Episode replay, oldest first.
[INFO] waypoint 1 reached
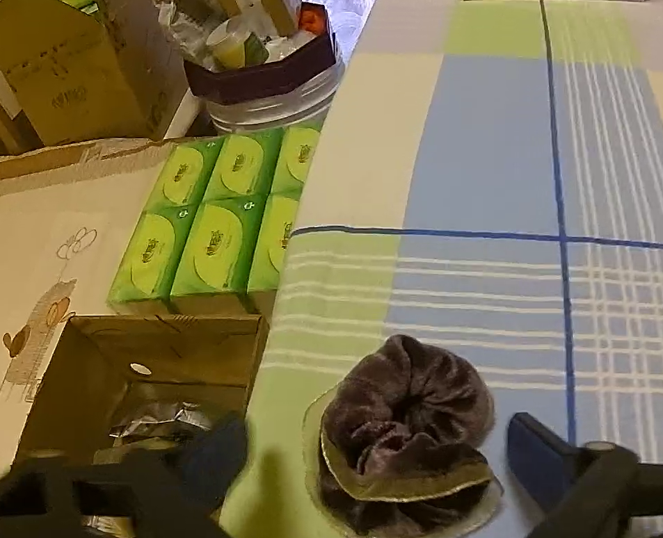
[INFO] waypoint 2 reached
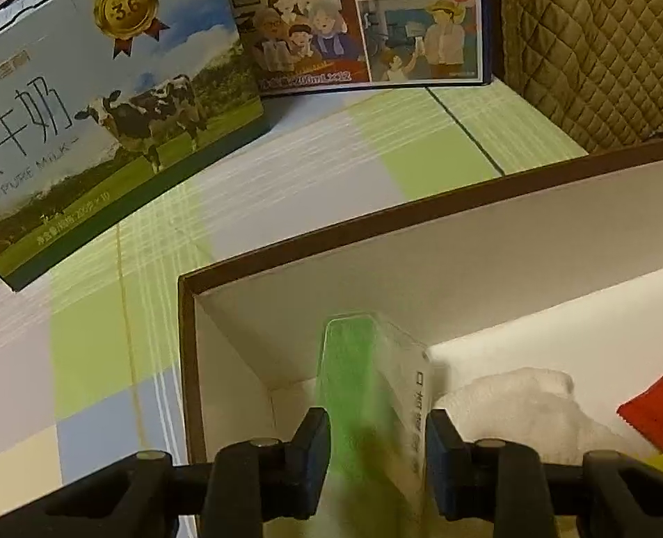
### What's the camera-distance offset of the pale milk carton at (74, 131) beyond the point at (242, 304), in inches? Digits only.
4.6

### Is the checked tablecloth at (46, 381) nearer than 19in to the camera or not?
Yep

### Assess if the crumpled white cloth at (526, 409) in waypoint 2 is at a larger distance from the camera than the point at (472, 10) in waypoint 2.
Nope

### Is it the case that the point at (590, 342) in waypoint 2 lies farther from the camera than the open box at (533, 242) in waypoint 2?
Yep

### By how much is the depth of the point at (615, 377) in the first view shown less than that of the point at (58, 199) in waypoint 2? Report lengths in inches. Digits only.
8.0

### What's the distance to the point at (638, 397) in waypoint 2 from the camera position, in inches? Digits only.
9.0

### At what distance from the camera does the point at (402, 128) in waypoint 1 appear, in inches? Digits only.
11.5

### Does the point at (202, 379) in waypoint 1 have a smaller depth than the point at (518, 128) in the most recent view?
Nope

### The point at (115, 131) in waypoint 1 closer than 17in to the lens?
Nope

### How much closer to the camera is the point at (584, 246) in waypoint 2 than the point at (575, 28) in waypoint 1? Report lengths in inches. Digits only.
3.9

